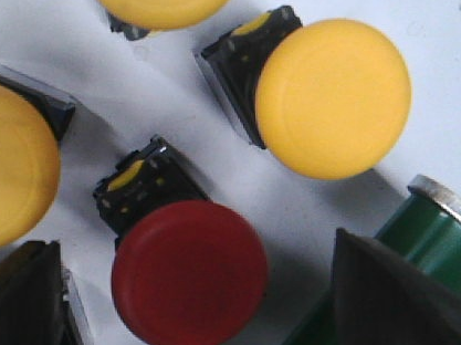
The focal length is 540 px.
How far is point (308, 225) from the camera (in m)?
0.22
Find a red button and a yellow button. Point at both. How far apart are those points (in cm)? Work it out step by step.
Red button: pixel (189, 271), depth ≈ 12.9 cm
Yellow button: pixel (334, 89), depth ≈ 12.7 cm
Offset in the image plane ≈ 5.5 cm
Depth offset = 12.9 - 12.7 = 0.2 cm
Distance = √(offset in the image plane² + depth offset²) = √(5.5² + 0.2²) = 5.5 cm
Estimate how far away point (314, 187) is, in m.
0.21
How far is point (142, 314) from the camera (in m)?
0.13
